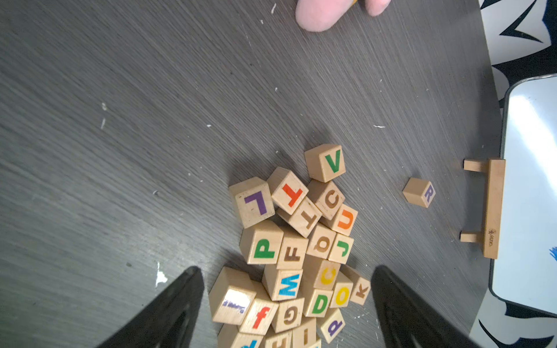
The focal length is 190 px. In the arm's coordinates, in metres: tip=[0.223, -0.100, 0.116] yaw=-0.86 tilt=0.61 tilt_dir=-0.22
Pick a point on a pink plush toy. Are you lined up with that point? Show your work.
Pink plush toy: at (318, 13)
Spot straight below the gripper: (228, 214)
Offset right in the picture ≈ 0.075 m
Offset up in the picture ≈ 0.167 m
Picture right, in the arm's axes = (cos(yaw), sin(yaw)) = (cos(-0.86), sin(-0.86)) = (0.652, -0.758)
Picture up, in the arm's axes = (-sin(yaw), cos(yaw)) = (0.758, 0.652)
Move = offset right · picture right + offset up · picture up = 0.075 · (0.652, -0.758) + 0.167 · (0.758, 0.652) = (0.175, 0.052) m
Goal = tip + move = (0.223, -0.100) + (0.175, 0.052) = (0.398, -0.048) m
Length of the move = √(0.175² + 0.052²) = 0.183 m
Lined up (within 0.02 m)? 0.183 ≥ 0.02, so no
